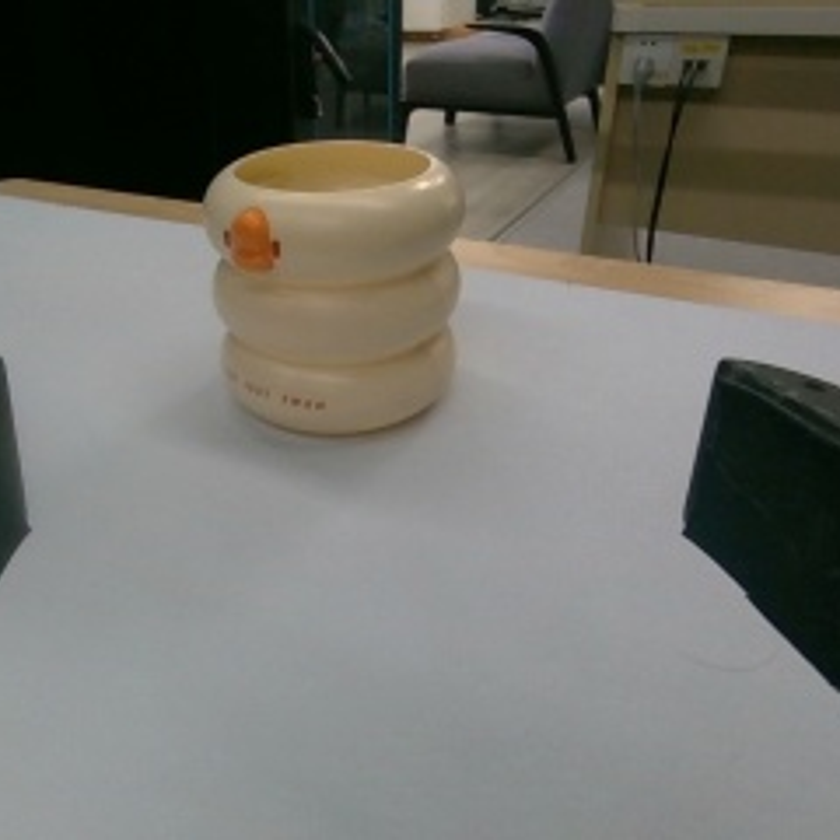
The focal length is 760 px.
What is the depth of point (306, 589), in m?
0.241
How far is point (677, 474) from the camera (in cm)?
27.9
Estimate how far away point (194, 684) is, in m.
0.213
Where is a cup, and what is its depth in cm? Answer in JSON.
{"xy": [334, 285], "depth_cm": 27.4}
